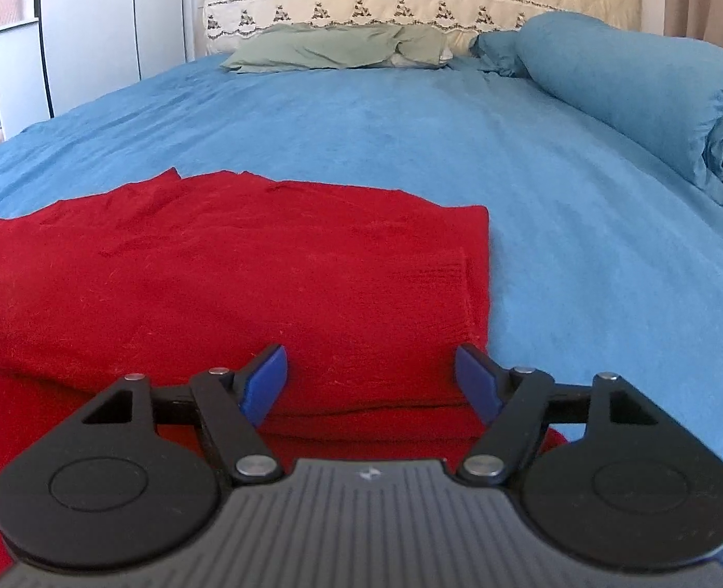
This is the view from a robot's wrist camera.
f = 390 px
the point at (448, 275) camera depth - 0.173 meters
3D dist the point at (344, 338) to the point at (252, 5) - 1.675 meters
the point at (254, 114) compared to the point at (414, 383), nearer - the point at (414, 383)
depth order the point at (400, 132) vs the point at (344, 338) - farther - the point at (400, 132)
